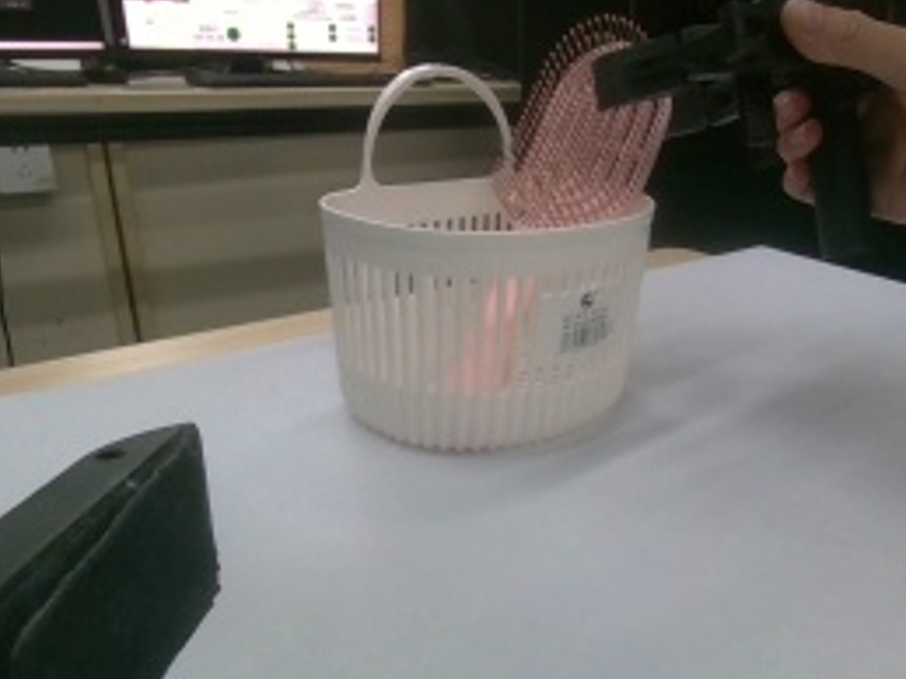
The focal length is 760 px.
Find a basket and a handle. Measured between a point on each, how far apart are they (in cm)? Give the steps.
Basket: pixel (484, 309), depth ~ 30.5 cm
Handle: pixel (428, 71), depth ~ 35.2 cm
Offset across the image ~ 11.9 cm
Depth offset = 35.2 - 30.5 = 4.7 cm
Total distance = sqrt(offset across the image**2 + depth offset**2) = sqrt(11.9**2 + 4.7**2) = 12.8 cm
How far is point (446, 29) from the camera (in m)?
2.084
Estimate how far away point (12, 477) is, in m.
0.307
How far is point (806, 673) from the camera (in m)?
0.226
